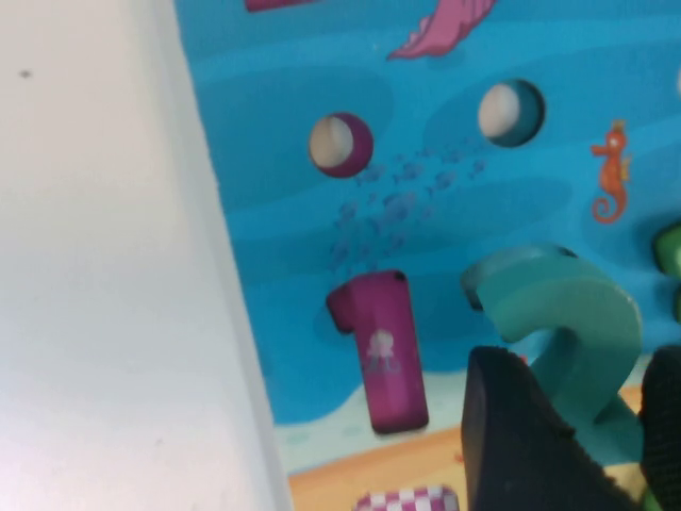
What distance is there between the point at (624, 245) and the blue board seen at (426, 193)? about 4.2 cm
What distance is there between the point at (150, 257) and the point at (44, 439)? about 5.3 cm
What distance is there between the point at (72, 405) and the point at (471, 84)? about 11.3 cm
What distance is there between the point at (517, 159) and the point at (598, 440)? about 5.5 cm
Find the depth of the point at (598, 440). about 11.7 cm
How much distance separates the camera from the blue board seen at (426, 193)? about 13.1 cm
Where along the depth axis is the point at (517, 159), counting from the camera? about 12.9 cm
